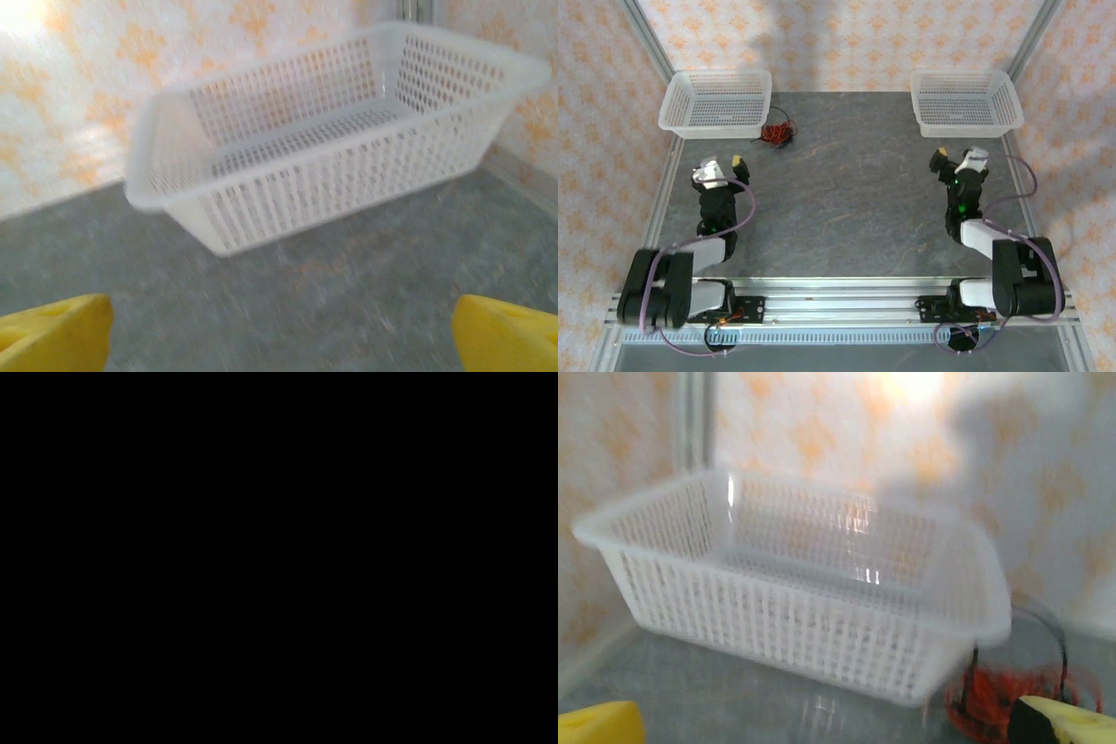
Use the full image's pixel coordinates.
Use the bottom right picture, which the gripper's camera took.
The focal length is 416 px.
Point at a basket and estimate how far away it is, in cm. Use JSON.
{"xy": [802, 592], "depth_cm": 28.3}
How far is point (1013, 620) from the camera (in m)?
0.509
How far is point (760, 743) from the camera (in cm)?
29.6
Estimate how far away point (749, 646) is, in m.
0.350
